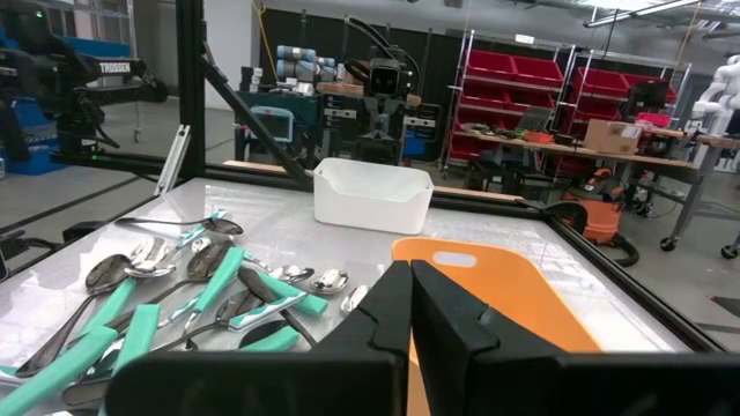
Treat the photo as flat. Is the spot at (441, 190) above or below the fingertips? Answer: Above.
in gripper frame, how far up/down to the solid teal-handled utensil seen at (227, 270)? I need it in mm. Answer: 145 mm down.
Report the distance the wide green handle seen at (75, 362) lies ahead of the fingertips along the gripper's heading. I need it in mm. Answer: About 106 mm.
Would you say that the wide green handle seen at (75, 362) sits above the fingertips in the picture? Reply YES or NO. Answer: NO.
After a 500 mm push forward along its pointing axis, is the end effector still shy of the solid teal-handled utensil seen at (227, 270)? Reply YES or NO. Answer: NO.
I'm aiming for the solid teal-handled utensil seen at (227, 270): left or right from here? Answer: Left.
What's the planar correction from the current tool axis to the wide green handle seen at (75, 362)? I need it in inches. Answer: 8.5 in left, then 5.2 in down.
